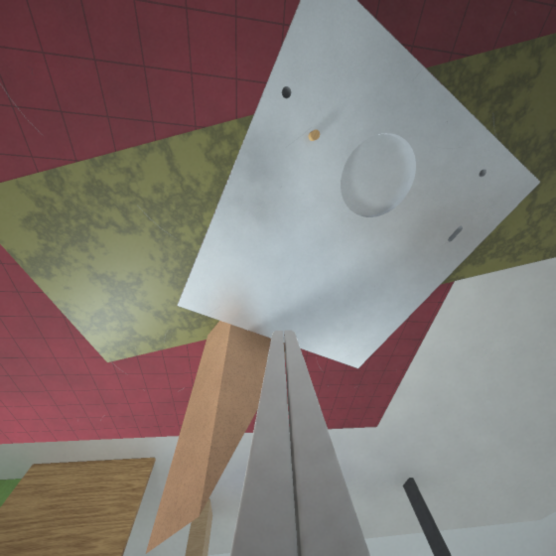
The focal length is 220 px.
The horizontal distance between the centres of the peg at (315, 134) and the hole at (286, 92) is 2.7 cm.
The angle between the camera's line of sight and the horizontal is 61 degrees.
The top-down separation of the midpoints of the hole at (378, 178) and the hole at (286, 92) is 7.8 cm.
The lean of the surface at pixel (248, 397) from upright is 0 degrees.
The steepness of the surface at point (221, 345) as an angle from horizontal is 90 degrees.
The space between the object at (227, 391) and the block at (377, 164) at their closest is 2.0 cm.
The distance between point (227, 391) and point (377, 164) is 19.9 cm.
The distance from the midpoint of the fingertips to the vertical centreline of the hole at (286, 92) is 10.1 cm.
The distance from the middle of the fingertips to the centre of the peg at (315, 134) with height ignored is 8.4 cm.
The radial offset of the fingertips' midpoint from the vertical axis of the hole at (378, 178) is 9.3 cm.
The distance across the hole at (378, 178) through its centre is 5.3 cm.
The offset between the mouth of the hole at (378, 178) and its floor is 0.5 cm.
